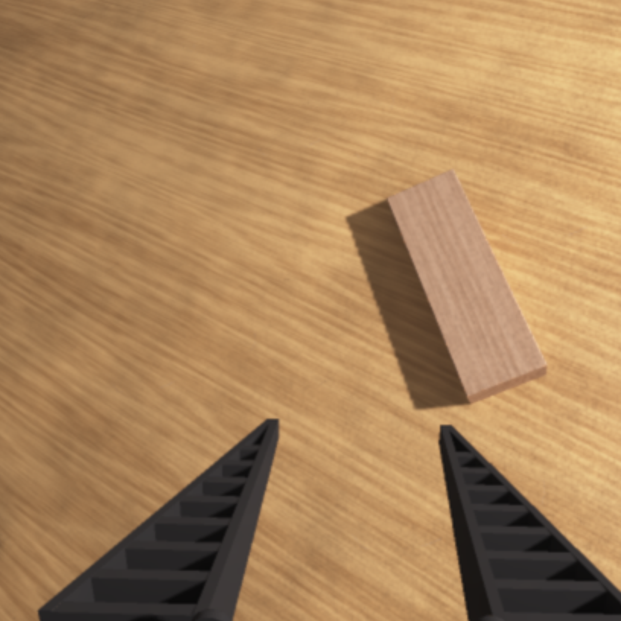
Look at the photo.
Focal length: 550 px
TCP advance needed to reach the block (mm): 153
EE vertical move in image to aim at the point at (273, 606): down
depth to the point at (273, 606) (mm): 275
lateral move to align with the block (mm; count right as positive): 51
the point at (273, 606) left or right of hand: left
